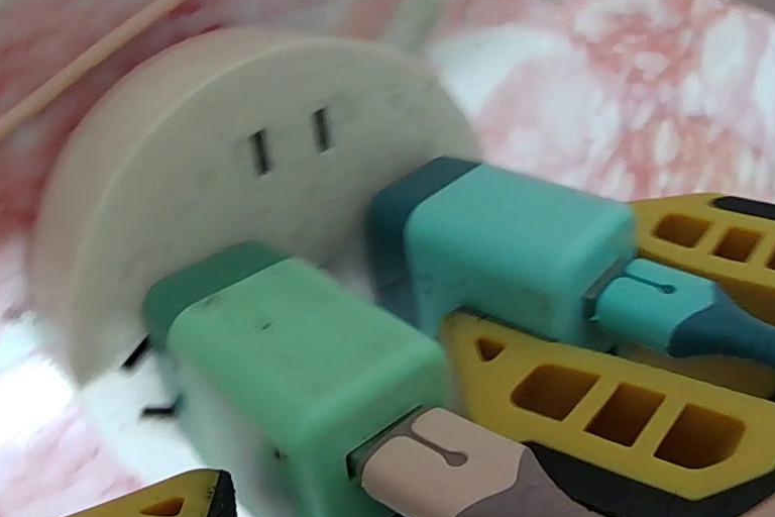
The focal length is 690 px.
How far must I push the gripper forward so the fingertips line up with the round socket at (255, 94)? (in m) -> ~0.04 meters.
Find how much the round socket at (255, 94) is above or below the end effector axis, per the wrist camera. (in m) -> 0.04 meters up.
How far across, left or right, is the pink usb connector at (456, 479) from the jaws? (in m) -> 0.02 meters to the right.
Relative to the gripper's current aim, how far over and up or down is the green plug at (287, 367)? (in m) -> 0.00 meters to the right, 0.02 meters up.
